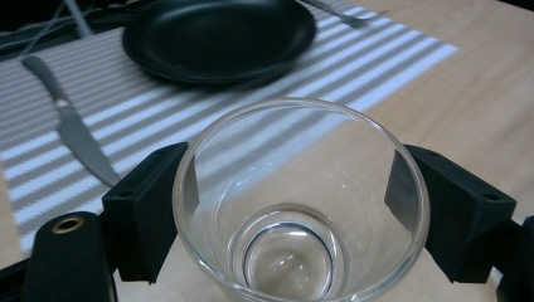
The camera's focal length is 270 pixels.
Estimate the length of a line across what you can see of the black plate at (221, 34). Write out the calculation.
Real size ≈ 19.6 cm
Edges: (122, 42), (311, 42)
Size in the image = 311 − 122 = 189 px
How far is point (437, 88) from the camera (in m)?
0.271
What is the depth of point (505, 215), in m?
0.066
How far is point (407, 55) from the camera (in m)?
0.311
